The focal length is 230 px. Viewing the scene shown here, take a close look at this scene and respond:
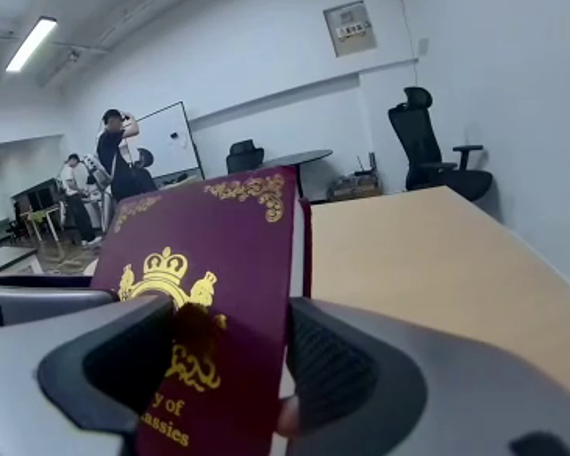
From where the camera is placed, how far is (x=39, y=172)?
349.3 centimetres

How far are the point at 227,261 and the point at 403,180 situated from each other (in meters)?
2.839

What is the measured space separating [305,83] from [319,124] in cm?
47.7

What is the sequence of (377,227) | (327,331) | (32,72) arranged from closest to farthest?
(327,331)
(377,227)
(32,72)

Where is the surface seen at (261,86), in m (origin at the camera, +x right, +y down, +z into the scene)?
(-0.211, -1.579, 2.339)

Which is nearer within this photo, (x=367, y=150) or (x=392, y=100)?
(x=392, y=100)

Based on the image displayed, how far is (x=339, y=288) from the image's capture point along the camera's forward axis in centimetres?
41.0

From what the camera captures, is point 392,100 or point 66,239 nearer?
point 392,100

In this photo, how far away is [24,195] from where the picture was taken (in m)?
3.467

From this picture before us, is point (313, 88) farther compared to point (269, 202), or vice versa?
point (313, 88)

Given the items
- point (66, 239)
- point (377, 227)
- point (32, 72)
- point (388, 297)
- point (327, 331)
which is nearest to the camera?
point (327, 331)

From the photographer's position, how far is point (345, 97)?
2.336 metres

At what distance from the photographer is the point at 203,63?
89.80 inches

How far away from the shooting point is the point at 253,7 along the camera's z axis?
1922 millimetres

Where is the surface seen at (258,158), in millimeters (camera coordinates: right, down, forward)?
(-283, -776, 2549)

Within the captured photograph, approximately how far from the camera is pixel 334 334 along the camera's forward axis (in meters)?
0.082

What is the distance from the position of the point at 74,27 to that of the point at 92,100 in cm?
134.1

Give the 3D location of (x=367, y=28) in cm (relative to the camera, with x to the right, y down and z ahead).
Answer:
(96.6, -196.2, 190.3)

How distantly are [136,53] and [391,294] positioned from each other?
3.845 m

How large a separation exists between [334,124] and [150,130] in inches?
93.31

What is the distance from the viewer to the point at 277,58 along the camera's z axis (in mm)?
2175

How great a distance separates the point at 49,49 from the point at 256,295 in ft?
14.802

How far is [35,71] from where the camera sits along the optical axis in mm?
1946
